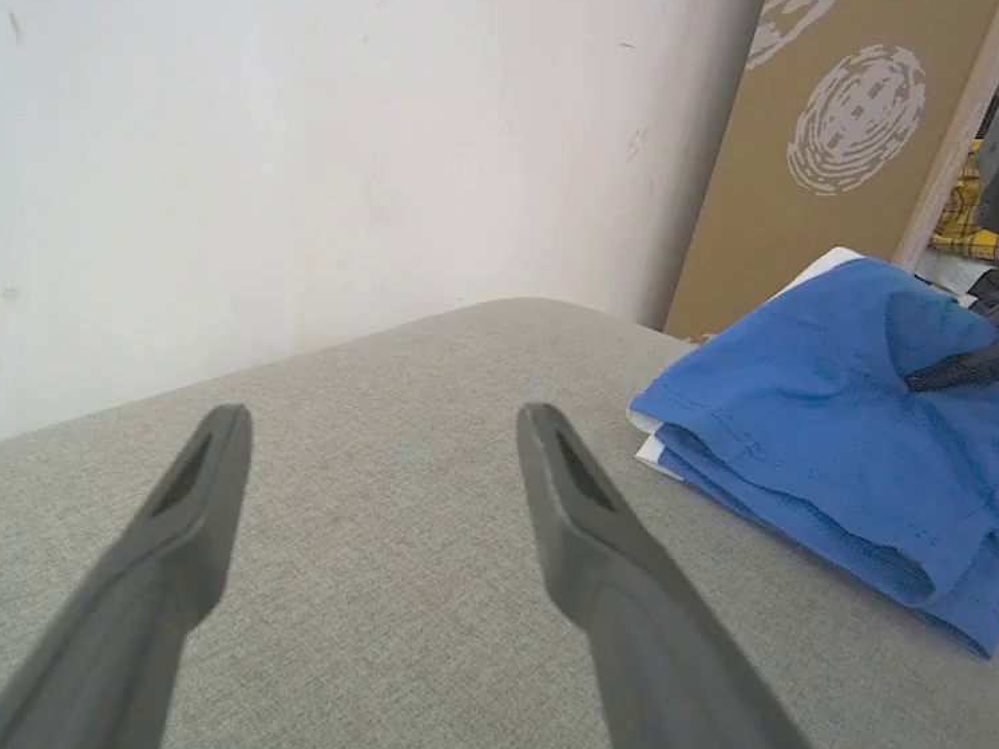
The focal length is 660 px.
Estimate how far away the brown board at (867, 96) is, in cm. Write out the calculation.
Real span ≈ 24.8 cm
Opposite edges: (749, 53), (952, 127)
Apparent span = √((952 - 749)² + (127 - 53)²) = 216 px
Depth = focal length × real span / apparent span = 660 × 24.8 / 216 = 75.8 cm
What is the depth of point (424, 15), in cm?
56.0
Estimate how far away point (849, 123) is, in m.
0.779
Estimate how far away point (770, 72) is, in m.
0.838
